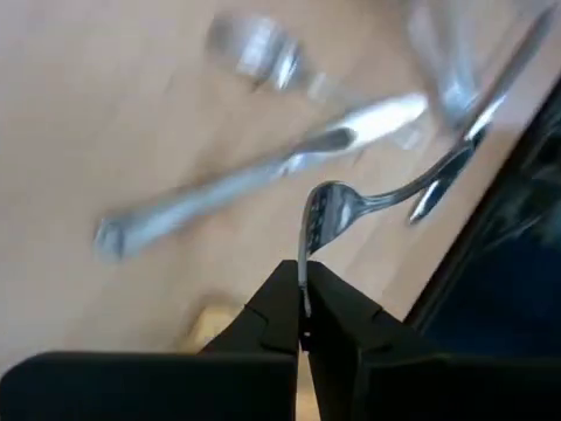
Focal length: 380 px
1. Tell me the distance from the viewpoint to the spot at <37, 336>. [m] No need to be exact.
0.18
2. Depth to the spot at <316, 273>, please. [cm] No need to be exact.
10
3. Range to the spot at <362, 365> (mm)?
58
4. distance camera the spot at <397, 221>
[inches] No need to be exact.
12
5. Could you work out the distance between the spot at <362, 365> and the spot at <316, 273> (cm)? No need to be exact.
4
